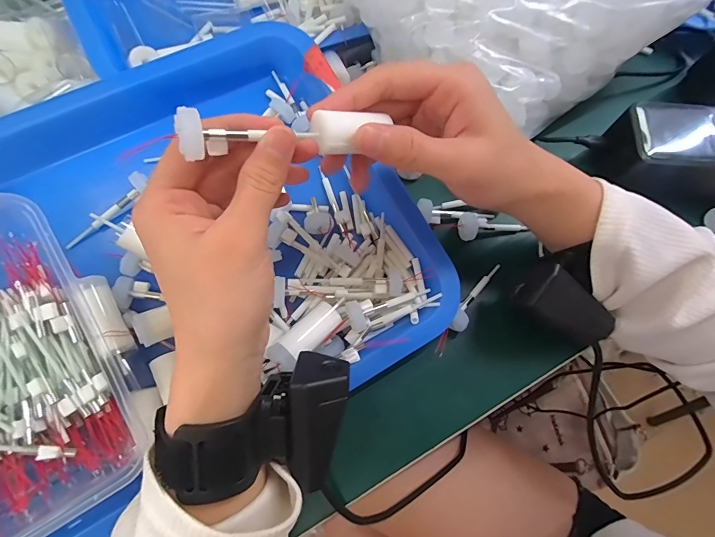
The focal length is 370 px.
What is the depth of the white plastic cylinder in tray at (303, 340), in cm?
24.1
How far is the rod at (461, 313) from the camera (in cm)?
26.9
